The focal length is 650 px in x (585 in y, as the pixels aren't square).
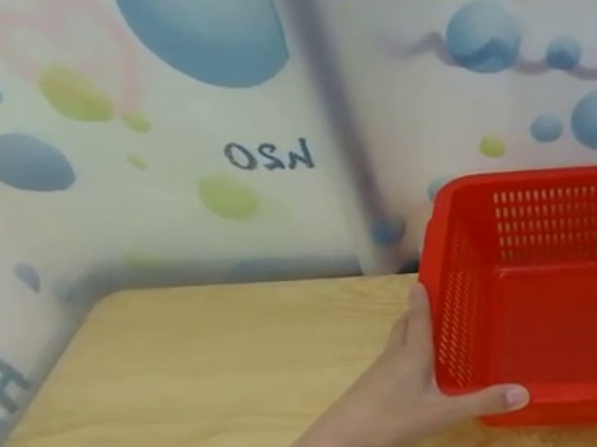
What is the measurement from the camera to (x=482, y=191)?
56.5cm

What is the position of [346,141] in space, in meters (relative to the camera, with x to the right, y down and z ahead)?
(0.041, -0.078, 0.567)

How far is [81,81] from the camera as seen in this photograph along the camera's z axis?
603 millimetres

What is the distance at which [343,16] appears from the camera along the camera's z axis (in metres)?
0.490

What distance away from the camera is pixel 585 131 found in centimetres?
52.2

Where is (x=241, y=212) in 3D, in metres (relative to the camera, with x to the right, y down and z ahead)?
(-0.051, -0.011, 0.664)

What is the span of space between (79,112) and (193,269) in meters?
0.194

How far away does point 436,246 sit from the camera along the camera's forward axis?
509mm

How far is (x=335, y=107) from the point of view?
1.790ft

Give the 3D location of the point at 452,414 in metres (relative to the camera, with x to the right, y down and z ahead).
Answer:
(0.087, 0.126, 0.370)

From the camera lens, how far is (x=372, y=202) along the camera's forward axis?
0.610m

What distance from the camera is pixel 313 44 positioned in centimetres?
50.6

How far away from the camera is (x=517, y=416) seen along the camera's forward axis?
1.540 feet
